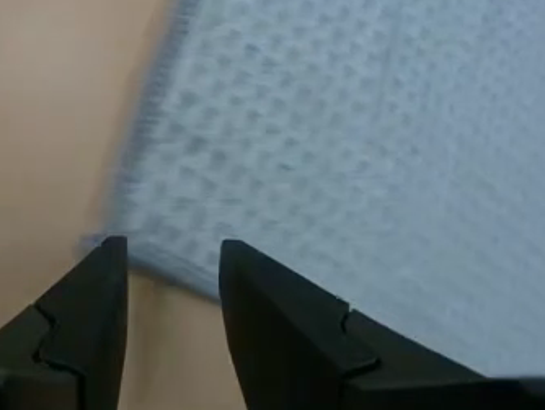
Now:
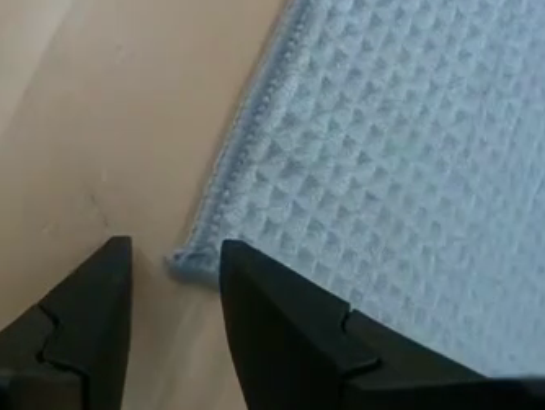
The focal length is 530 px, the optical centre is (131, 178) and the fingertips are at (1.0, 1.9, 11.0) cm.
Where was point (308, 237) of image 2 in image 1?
[223, 210]
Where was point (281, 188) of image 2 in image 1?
[188, 165]
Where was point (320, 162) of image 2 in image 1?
[226, 136]
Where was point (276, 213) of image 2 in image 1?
[187, 189]
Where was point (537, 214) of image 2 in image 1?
[460, 172]
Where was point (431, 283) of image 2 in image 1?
[360, 246]
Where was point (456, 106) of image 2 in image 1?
[359, 74]
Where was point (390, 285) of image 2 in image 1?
[317, 251]
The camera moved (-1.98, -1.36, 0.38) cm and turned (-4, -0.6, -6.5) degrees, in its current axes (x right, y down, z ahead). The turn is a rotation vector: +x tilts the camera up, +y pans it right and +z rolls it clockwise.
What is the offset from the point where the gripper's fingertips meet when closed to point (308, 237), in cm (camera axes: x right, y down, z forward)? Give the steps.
In image 1: (223, 210)
Lens distortion: small
Without the rotation = (223, 210) rotated by (4, 0.6, 6.5) degrees = (226, 184)
Disparity in x = 226 - 308 = -82 px
Pixels from centre = 226 - 131 = 95 px
Depth = (focal length * move right - pixels from centre * move ahead) / disparity = (530 * (-1.98) - 95 * 0.38) / (-82) = (-1049.4 - 36.1) / (-82) = -1085.5 / (-82) = 13.2 cm
Right of the camera = (x - centre x) * depth / focal length = (308 - 131) * 13.2 / 530 = 4.4 cm
Down from the camera = (y - centre y) * depth / focal length = (237 - 178) * 13.2 / 530 = 1.5 cm
Offset = (right, down, depth) - fingertips = (4.4, 1.5, 13.2) - (1.0, 1.9, 11.0) = (3.4, -0.4, 2.2) cm
Between the fingers? no
